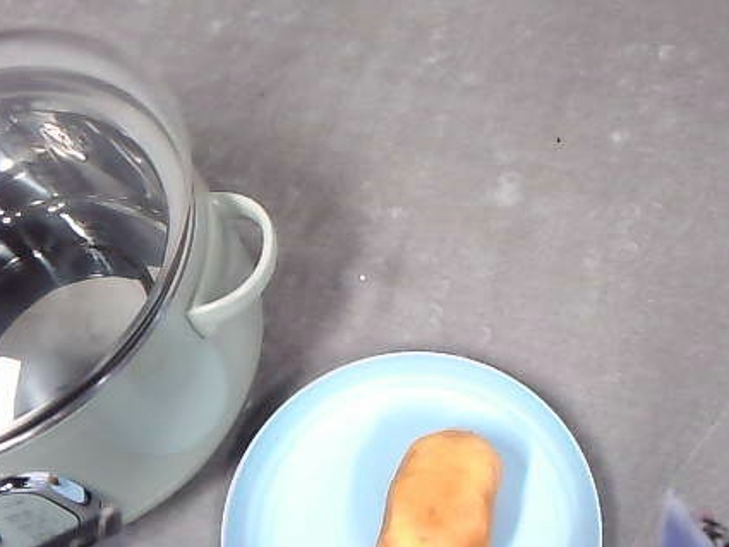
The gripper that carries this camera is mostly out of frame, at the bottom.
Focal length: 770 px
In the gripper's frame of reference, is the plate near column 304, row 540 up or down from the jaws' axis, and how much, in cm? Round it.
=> Down 16 centimetres
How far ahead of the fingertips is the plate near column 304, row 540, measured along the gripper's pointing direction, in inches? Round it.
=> 10 inches
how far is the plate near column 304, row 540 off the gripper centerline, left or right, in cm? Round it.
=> Left 5 centimetres
